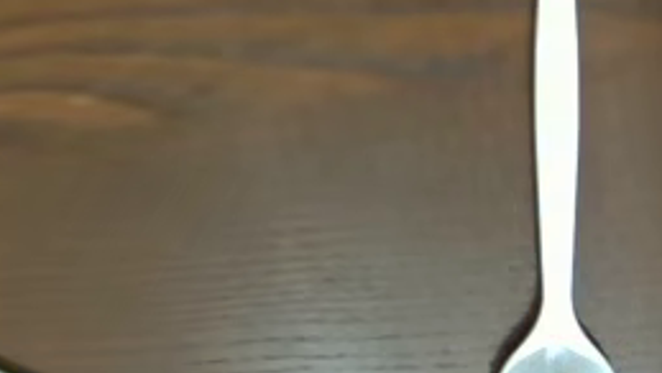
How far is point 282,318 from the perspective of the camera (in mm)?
260

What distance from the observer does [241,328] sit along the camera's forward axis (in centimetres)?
26.1

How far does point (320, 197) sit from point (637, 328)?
0.322ft

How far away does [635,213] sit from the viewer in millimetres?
249

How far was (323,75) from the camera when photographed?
0.249 meters

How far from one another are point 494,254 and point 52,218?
0.452 feet

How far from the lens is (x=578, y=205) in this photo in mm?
250

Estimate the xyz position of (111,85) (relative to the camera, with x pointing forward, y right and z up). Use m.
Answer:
(0.254, -0.069, 0.032)

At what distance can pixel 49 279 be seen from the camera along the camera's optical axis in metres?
0.264

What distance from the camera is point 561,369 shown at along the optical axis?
254mm

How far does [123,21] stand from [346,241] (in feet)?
0.316

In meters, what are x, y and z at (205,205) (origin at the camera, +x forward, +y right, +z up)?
(0.257, -0.039, -0.006)

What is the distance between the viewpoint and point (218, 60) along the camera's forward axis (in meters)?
0.250

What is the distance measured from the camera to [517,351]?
0.255 metres

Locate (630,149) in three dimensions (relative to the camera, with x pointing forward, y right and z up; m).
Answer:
(0.246, 0.084, 0.011)

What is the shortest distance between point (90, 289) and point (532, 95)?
5.84 inches

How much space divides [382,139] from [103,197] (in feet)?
0.293

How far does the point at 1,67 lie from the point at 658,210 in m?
0.203
